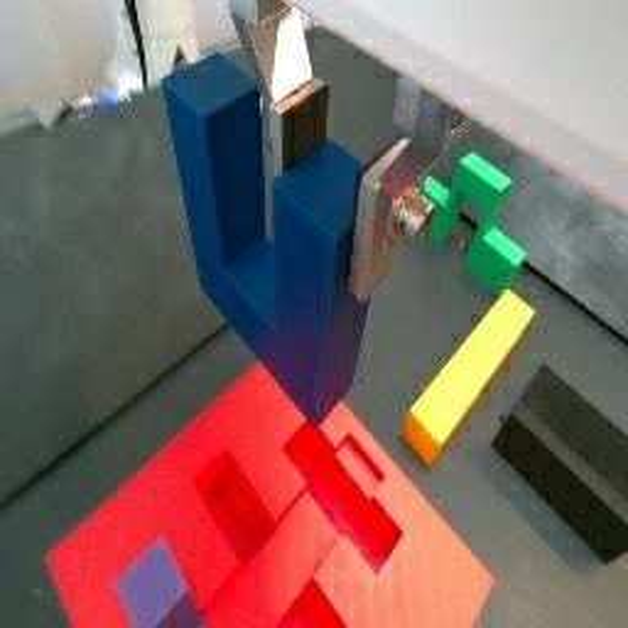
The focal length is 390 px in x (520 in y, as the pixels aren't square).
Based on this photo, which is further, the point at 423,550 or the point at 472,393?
the point at 472,393

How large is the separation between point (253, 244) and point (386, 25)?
14.5cm

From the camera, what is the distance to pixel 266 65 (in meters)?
0.120

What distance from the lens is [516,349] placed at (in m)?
0.470

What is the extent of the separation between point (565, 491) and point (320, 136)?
1.178ft

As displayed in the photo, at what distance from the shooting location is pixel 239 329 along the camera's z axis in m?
0.218

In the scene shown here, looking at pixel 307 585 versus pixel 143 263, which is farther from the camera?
pixel 143 263

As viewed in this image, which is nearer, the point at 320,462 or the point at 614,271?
the point at 320,462

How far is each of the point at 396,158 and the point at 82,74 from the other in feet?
2.586

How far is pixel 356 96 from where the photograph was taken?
548 mm

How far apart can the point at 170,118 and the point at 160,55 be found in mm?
407

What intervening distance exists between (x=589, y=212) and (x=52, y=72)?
2.843 ft

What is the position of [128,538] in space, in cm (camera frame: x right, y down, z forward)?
(-13.0, 12.2, 27.9)

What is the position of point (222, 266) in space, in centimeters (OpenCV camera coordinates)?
(-4.4, -2.0, 20.0)

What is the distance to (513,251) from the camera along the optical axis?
1.618ft

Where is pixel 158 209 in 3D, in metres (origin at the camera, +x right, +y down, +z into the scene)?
(-0.156, -0.085, 0.403)

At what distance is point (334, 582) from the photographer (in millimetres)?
275

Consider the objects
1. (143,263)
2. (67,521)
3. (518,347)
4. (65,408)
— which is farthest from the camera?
(518,347)

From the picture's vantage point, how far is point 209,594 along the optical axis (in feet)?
0.870

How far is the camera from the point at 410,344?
0.461 meters

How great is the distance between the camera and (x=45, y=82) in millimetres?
664

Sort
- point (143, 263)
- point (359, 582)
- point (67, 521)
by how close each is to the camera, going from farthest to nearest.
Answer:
point (143, 263) → point (67, 521) → point (359, 582)

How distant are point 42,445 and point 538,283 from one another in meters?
0.607
